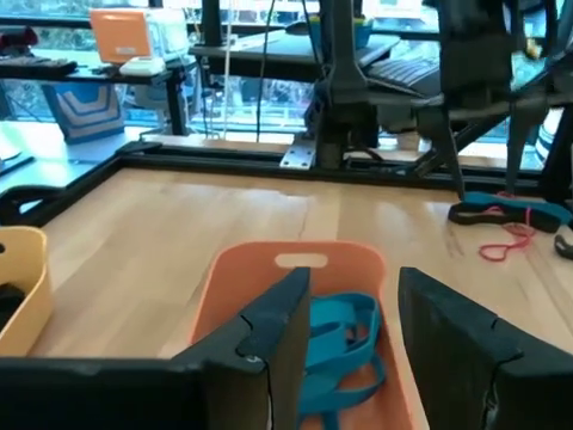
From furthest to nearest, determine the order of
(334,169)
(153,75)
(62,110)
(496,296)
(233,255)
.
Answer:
(62,110) → (153,75) → (334,169) → (496,296) → (233,255)

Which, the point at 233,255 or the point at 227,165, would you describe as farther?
the point at 227,165

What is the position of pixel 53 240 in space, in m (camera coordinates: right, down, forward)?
(-0.284, 0.032, 0.494)

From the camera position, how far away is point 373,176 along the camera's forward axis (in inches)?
24.37

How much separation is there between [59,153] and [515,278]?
335.4cm

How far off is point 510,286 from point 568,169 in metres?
0.278

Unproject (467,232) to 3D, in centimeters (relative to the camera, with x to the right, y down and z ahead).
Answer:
(24.4, 2.3, 50.0)

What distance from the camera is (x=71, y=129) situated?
10.573ft

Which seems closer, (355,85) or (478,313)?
(478,313)

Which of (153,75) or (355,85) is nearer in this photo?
(355,85)

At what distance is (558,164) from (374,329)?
475 mm

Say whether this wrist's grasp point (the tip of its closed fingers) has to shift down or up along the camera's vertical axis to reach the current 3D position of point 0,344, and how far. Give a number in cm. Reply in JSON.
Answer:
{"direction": "down", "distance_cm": 7.2}

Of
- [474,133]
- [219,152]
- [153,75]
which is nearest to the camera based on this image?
[474,133]

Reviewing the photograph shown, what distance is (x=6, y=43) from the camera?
2139mm

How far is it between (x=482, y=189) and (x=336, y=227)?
0.269 meters

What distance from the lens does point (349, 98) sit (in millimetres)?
570

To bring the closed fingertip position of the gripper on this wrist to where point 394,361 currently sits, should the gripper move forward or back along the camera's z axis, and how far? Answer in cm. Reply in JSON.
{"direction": "forward", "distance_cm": 15.6}

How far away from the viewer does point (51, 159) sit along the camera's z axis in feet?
9.767

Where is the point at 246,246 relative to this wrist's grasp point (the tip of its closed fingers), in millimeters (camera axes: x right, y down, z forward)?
(-54, 8, 235)

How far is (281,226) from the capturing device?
1.701 feet

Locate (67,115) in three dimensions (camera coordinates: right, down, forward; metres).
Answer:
(-1.704, -0.779, 3.161)

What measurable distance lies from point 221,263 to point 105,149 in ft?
10.414

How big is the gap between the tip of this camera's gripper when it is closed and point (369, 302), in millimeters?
216

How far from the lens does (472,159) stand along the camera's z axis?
69.0 centimetres

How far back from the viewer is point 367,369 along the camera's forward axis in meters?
0.296

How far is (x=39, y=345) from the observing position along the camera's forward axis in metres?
0.349

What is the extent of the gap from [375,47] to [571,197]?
0.694 meters
